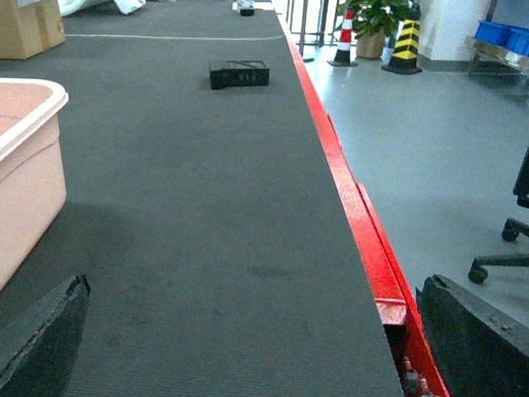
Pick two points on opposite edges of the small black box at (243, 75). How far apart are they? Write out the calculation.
Actual span ≈ 13.5 cm
Opposite edges: (210, 75), (268, 75)
Span in pixels = 268 - 210 = 58 px
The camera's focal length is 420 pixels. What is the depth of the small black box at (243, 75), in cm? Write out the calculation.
Depth = focal length * actual span / span in pixels = 420 * 13.5 / 58 = 97.8 cm
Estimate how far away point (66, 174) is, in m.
0.59
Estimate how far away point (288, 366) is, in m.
0.32
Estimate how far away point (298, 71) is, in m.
1.07
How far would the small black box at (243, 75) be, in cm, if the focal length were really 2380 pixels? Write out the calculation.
Depth = focal length * actual span / span in pixels = 2380 * 13.5 / 58 = 554.0 cm
